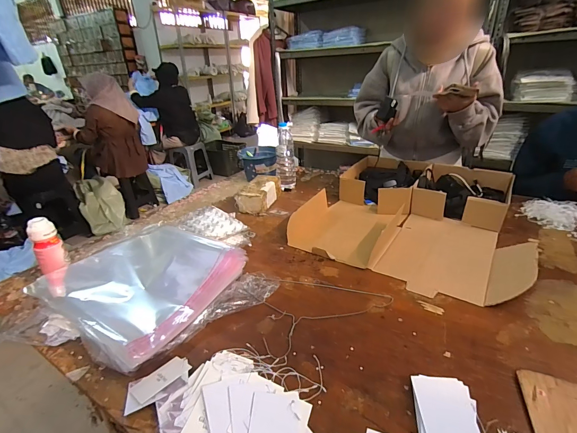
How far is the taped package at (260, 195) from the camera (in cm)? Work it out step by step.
Endpoints: (239, 212), (277, 177)
Actual span ≈ 19.9 cm
Span in the image = √((277 - 239)² + (212 - 177)²) = 52 px
Focal length ≈ 300 px
Depth = focal length · actual span / span in the image = 300 · 19.9 / 52 = 114.8 cm
